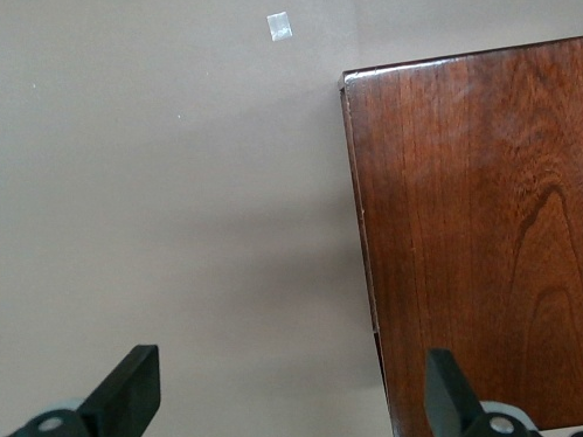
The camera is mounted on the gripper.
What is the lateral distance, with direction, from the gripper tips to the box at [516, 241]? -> 0.172 m to the right
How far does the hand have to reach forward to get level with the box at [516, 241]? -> About 0.212 m
